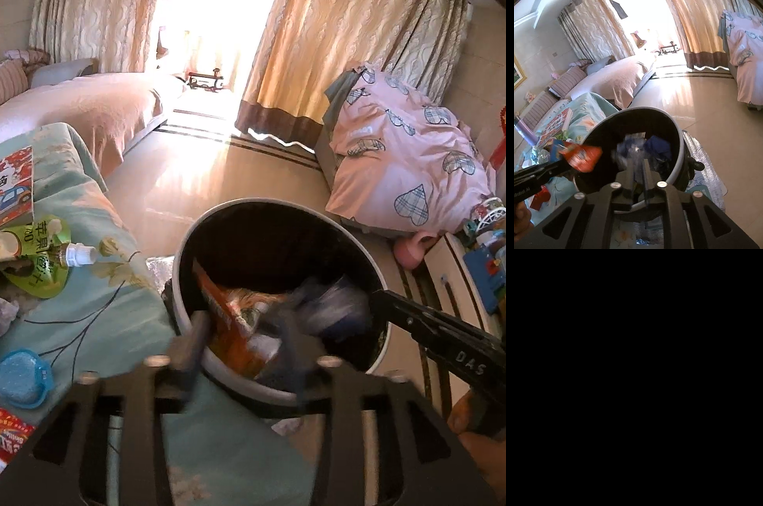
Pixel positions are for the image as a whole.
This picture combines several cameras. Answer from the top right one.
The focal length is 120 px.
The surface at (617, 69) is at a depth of 1182 millimeters.
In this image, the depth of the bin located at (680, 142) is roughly 144 millimeters.
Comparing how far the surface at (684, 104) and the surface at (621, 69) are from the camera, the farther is the surface at (621, 69).
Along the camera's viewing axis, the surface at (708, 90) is 986 millimeters out.
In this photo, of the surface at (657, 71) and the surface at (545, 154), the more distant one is the surface at (657, 71).
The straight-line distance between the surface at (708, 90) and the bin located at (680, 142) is 1121 millimeters.
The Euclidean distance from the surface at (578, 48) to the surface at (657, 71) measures 1830 millimeters.
